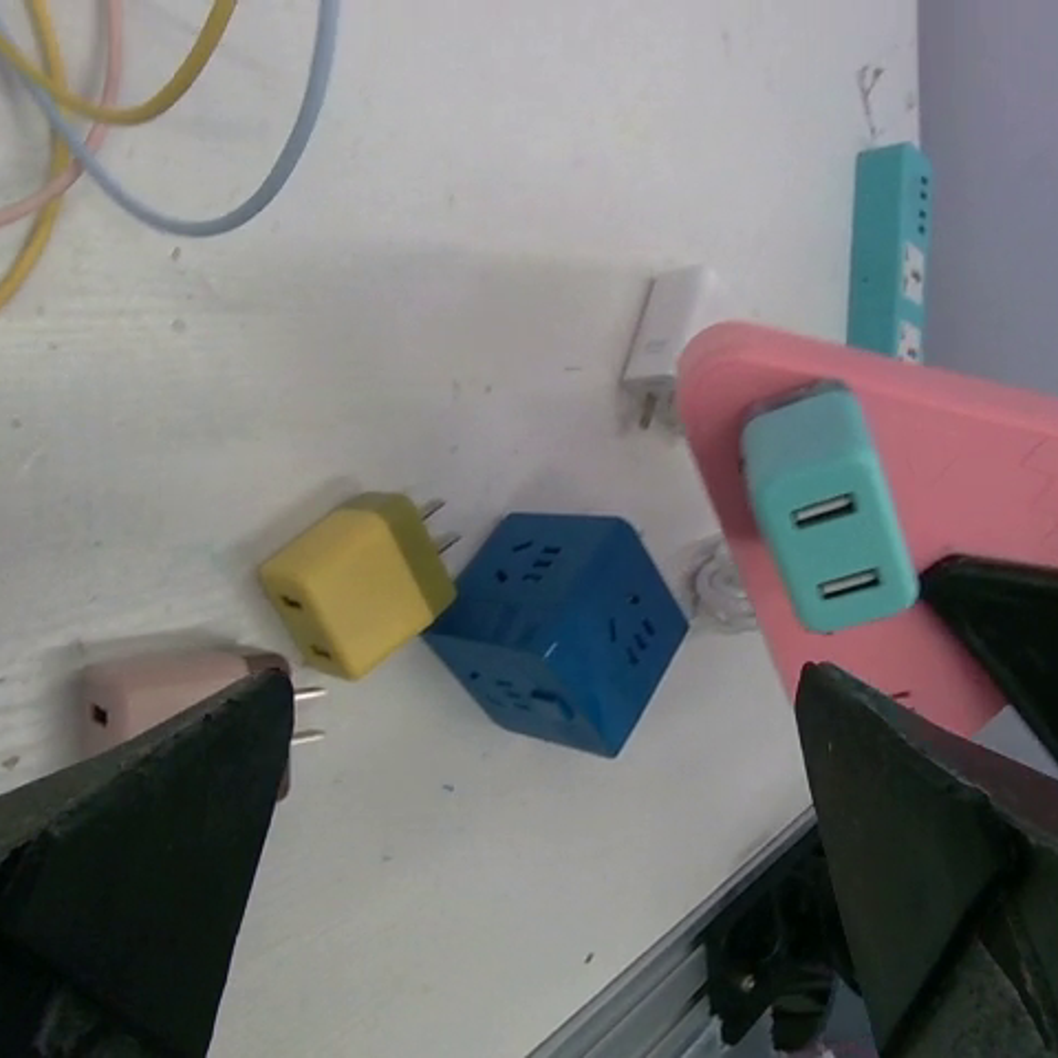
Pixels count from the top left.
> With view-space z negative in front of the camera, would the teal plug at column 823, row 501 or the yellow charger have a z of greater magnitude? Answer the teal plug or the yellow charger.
the yellow charger
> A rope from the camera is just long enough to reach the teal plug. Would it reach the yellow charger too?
no
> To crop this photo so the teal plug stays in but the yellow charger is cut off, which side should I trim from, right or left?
left
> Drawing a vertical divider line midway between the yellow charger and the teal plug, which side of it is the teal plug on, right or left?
right
